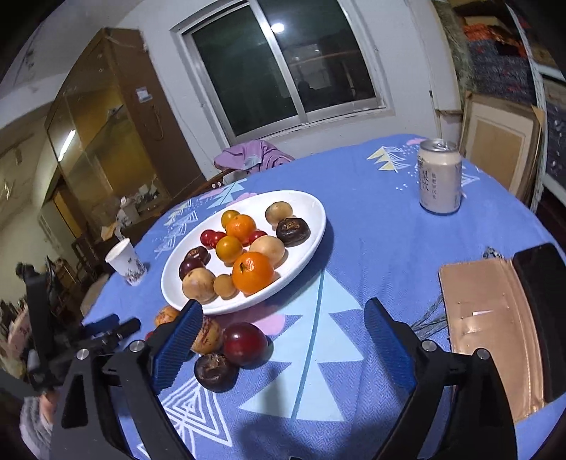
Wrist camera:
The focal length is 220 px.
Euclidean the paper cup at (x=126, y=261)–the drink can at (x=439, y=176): 0.539 metres
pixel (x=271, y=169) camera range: 0.588 metres
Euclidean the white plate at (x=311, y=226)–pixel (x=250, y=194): 0.261 metres
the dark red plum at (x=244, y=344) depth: 0.167 metres
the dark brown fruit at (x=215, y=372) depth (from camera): 0.162 metres
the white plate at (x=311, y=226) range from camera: 0.292 metres
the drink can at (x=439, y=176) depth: 0.207 metres
